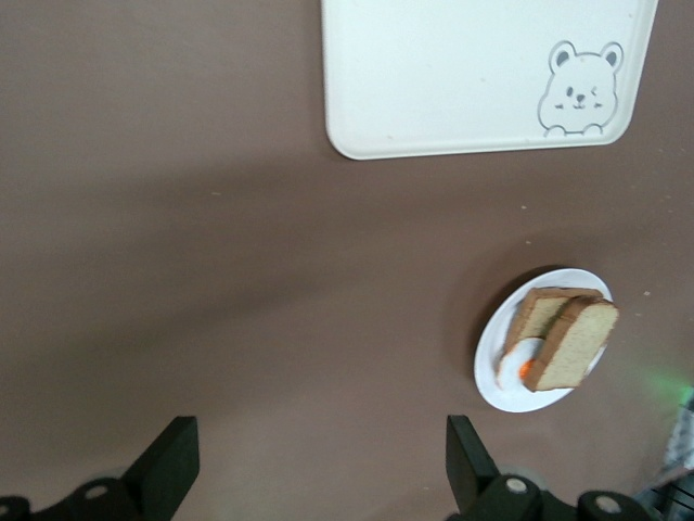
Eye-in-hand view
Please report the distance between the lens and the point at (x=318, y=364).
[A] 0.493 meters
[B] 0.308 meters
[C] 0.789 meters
[A]
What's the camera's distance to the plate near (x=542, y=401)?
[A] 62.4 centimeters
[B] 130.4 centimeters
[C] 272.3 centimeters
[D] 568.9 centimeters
[A]
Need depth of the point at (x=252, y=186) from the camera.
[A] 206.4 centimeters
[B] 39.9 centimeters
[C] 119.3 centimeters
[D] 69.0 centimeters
[B]
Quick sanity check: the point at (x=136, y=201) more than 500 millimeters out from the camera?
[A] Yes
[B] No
[B]
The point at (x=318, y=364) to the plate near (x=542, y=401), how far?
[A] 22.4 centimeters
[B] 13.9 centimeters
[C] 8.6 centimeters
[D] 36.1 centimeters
[D]
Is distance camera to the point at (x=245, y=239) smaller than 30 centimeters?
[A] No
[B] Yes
[A]
